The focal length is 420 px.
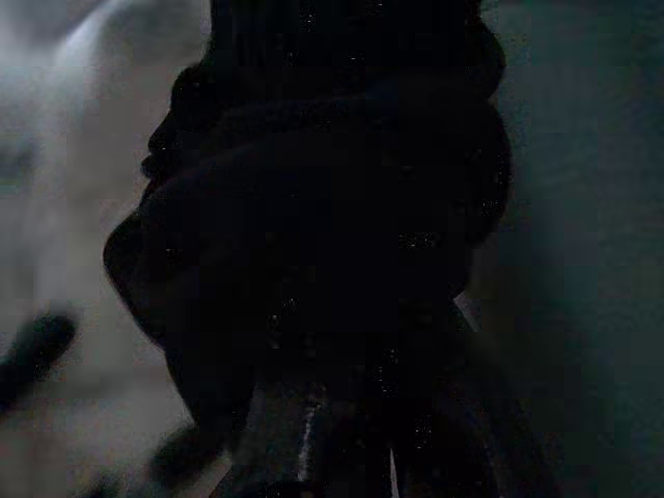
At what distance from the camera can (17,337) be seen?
24.05 inches

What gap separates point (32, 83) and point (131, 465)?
70.7cm

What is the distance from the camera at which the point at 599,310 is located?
317mm

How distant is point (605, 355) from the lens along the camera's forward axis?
308mm

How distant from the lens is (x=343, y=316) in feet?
0.199

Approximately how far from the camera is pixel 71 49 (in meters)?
0.776

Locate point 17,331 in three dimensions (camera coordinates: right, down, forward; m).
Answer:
(-0.461, 0.126, 0.614)

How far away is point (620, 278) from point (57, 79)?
3.117ft

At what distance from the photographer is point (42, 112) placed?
2.522 feet

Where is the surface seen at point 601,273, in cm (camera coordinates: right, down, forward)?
(21.1, 2.2, 32.5)

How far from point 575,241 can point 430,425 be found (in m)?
0.334

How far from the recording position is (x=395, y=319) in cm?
6.1

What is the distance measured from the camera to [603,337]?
31.1 centimetres

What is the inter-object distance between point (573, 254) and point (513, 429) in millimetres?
325

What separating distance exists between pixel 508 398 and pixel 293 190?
0.044 meters

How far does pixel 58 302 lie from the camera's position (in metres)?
0.646

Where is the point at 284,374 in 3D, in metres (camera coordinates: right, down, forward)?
(-0.006, 0.018, 0.059)
